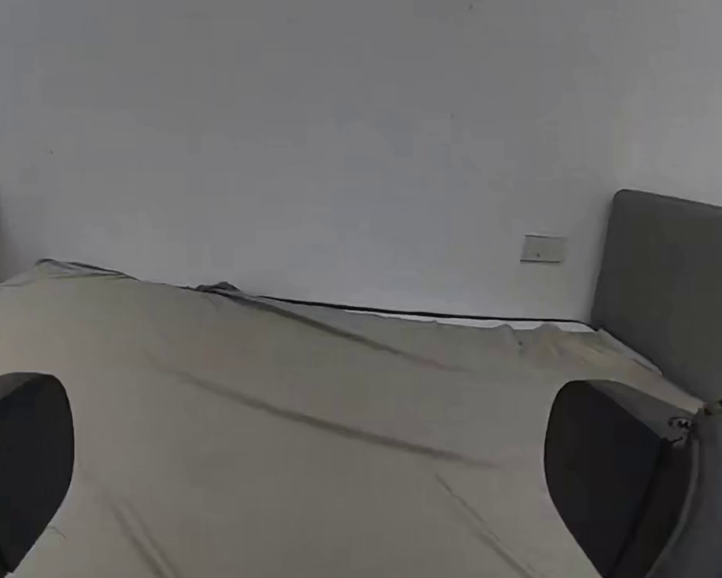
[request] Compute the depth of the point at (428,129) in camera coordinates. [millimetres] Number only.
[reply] 1321
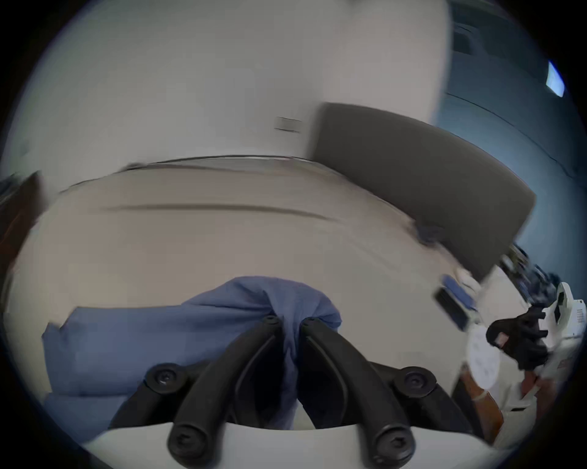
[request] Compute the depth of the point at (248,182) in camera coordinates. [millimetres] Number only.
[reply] 711
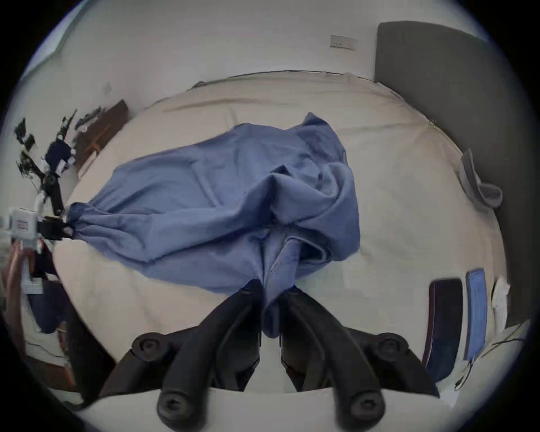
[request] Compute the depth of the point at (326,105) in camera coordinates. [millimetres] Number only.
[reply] 378
